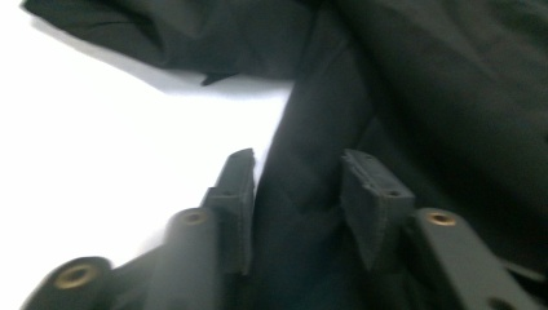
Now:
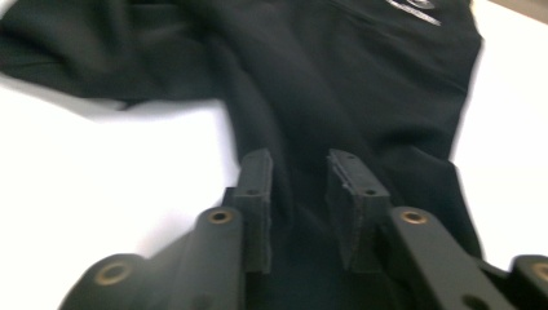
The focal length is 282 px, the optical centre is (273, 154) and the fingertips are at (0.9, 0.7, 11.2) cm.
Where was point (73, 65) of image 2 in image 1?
[153, 27]
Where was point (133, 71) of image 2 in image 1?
[226, 39]
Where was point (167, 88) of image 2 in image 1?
[261, 62]
